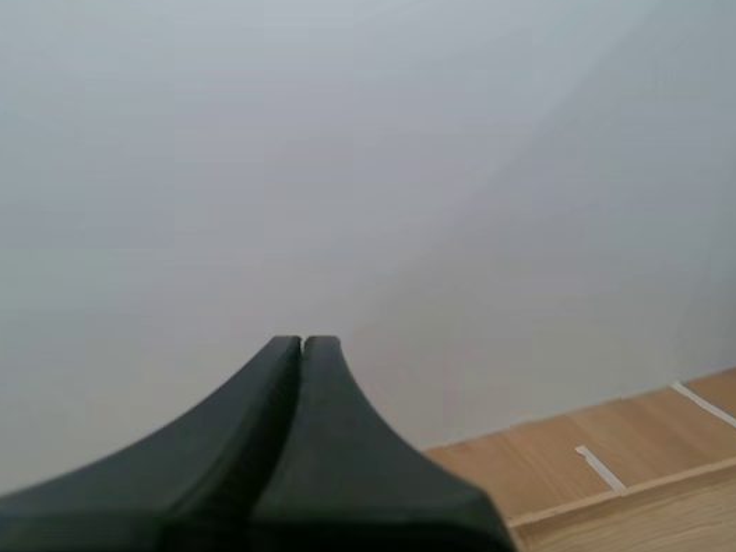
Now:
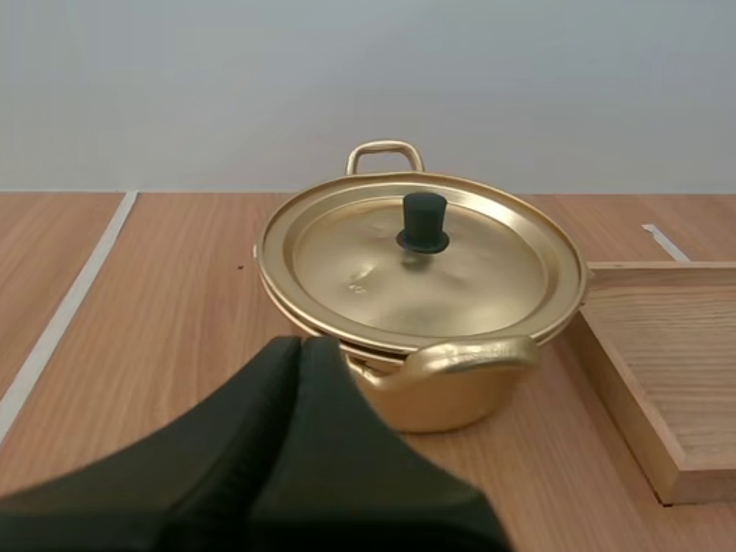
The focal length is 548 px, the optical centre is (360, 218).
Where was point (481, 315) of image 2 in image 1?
out of view
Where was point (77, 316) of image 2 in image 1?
out of view
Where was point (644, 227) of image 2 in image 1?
[577, 450]
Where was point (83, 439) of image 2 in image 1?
out of view
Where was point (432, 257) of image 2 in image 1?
out of view
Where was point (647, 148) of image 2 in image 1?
[563, 377]
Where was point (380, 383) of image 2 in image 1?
out of view
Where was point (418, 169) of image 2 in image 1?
hidden
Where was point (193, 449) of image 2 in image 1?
on the gripper
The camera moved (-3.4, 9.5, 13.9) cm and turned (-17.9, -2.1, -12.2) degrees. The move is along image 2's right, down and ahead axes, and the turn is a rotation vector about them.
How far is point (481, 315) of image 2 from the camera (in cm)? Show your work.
In image 1: out of view, so can't triangulate
Estimated depth ≈ 24.6 cm
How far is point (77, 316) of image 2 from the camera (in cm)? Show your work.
In image 1: out of view, so can't triangulate
Estimated depth ≈ 33.9 cm
